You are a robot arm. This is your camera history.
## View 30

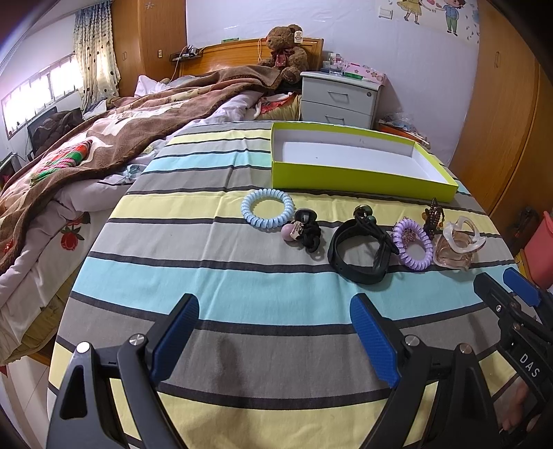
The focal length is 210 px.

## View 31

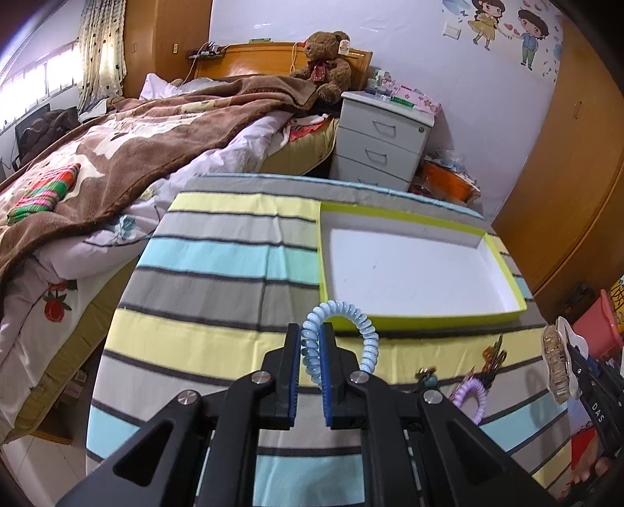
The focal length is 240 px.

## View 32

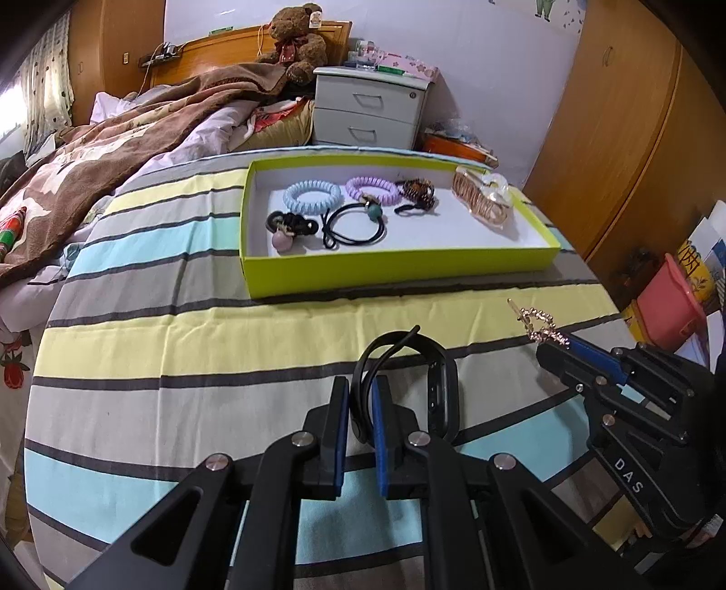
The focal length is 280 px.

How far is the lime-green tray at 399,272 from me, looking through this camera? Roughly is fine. 18 centimetres
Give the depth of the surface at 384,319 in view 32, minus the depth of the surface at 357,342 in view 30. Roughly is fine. 5 centimetres
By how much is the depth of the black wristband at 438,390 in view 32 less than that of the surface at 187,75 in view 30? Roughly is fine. 132 centimetres
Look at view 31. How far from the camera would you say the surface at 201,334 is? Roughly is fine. 19 centimetres
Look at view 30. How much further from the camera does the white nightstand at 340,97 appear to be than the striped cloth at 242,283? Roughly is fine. 69 centimetres
